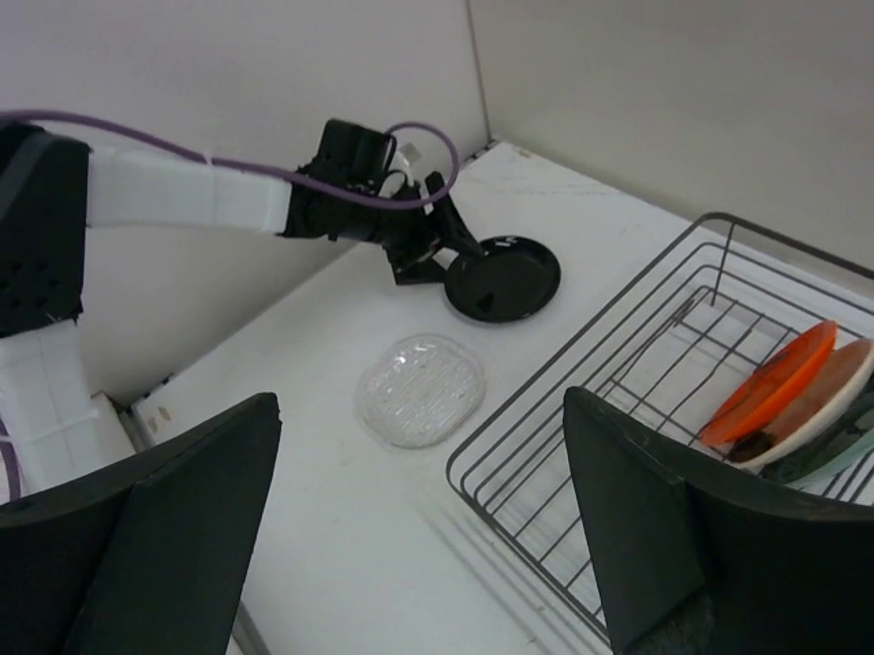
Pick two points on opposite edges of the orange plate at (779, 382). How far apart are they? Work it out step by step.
Actual span ≈ 13.7 cm
Edges: (714, 445), (836, 324)
Span in pixels = √((836 - 714)² + (445 - 324)²) = 172 px
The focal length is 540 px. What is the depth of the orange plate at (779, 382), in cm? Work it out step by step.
Distance = focal length · actual span / span in pixels = 540 · 13.7 / 172 = 43.0 cm
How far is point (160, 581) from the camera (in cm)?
8.6
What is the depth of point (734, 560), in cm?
6.3
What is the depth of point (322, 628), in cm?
49.5
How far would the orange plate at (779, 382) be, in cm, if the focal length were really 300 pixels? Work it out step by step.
Distance = focal length · actual span / span in pixels = 300 · 13.7 / 172 = 23.9 cm
